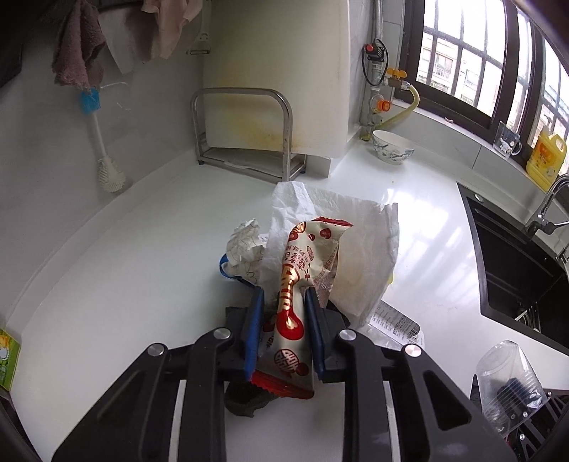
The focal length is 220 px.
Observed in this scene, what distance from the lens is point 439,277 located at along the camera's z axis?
0.252 meters

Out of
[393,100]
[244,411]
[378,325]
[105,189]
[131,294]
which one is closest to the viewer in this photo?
[244,411]

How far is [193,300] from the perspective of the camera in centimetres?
22.2

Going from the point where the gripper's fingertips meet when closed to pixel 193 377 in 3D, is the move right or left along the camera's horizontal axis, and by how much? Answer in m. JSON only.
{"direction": "left", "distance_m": 0.028}

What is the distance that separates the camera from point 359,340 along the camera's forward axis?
0.071m

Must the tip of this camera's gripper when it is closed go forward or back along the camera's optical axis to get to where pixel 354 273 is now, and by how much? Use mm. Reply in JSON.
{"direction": "forward", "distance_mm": 28}

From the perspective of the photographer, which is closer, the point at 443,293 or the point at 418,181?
the point at 443,293

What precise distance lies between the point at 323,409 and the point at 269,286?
0.418 ft

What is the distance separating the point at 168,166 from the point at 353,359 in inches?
17.16

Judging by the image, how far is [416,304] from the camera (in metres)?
0.226

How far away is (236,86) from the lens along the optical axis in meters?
0.290

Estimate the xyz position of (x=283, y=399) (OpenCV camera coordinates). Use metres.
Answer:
(-0.001, 0.144, 0.157)

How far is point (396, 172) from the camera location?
45.4 cm

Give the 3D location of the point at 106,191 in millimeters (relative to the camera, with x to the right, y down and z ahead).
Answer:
(-295, -78, 265)

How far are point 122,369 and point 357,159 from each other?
0.580 m

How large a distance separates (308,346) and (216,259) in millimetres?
198

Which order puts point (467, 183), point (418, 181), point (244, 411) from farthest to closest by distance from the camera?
1. point (467, 183)
2. point (418, 181)
3. point (244, 411)

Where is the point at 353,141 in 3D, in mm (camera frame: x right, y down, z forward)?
(183, -258, 522)

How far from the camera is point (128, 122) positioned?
0.249 metres

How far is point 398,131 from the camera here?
1.755ft

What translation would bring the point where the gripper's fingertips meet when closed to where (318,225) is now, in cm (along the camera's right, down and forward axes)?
(2.2, -4.3, 1.2)

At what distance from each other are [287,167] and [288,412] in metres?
0.327

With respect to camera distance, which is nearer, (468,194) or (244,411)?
(244,411)

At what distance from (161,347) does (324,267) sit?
0.102 metres

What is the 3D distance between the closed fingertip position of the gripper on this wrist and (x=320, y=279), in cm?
2.4

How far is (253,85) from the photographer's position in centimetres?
27.7
